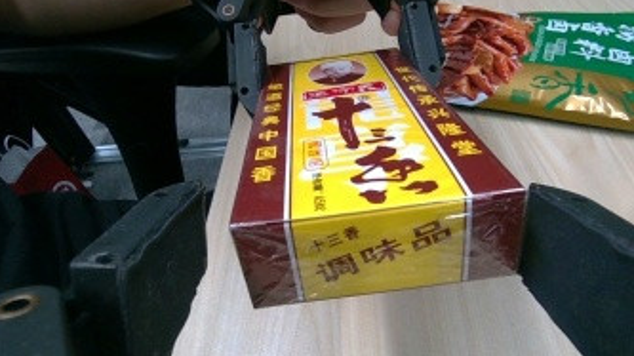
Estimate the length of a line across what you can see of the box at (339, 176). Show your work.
Real size: about 6.0 cm
Edges: (239, 190), (493, 156)
Size in pixels = sqrt((493 - 239)^2 + (190 - 156)^2) = 256 px
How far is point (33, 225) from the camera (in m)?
0.273
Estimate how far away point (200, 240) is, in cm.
9.2
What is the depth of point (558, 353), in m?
0.186
